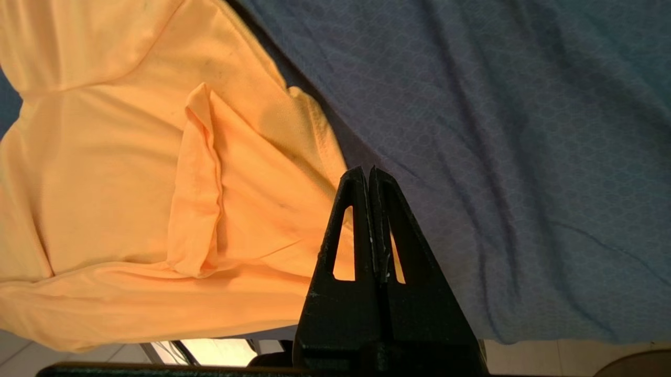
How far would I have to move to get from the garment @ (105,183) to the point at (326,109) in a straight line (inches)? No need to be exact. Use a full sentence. Taking depth into account, the garment @ (105,183) and the point at (326,109) are 8 inches apart.
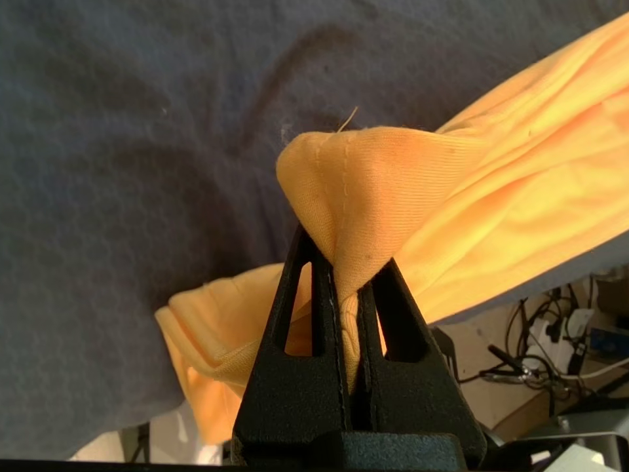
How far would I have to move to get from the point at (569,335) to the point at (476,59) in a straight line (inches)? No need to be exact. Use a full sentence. Taking depth into account, the point at (569,335) and the point at (476,59) are 49 inches apart.
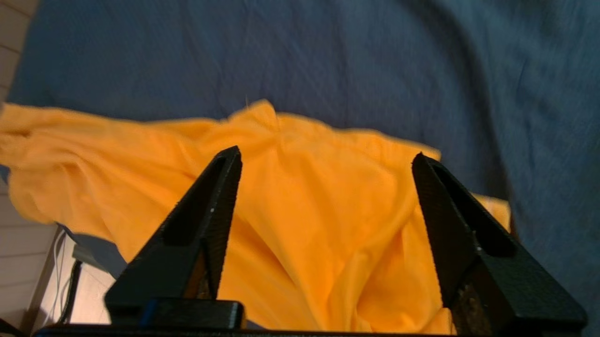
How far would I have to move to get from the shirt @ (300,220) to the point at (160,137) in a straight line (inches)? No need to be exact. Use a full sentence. Taking depth into account, the shirt @ (300,220) and the point at (160,137) are 7 inches apart.
